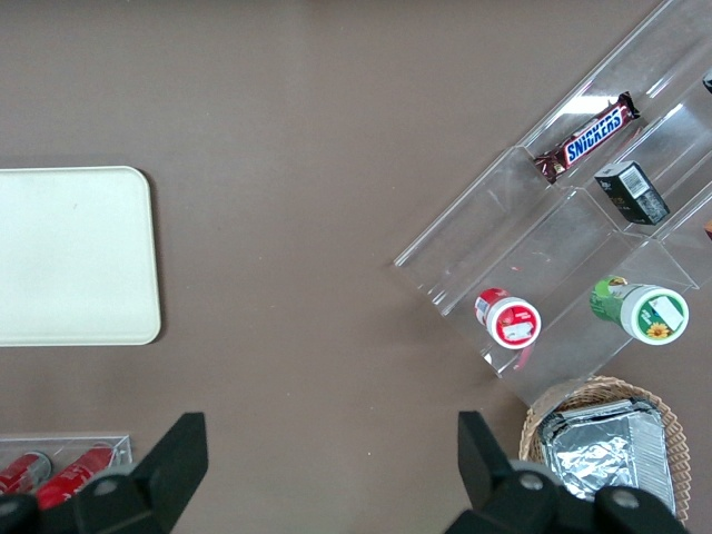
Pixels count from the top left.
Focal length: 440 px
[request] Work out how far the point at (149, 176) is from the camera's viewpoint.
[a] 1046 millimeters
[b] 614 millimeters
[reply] [b]
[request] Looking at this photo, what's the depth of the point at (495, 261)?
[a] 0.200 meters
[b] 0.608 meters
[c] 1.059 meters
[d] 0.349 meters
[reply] [b]
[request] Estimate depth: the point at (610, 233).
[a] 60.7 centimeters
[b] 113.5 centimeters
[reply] [a]
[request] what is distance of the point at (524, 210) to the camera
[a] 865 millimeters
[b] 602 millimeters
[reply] [b]
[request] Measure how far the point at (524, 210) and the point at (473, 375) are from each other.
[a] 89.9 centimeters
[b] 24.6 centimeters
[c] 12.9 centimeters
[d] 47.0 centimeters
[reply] [b]
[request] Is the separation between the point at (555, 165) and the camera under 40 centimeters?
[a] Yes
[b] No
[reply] [b]
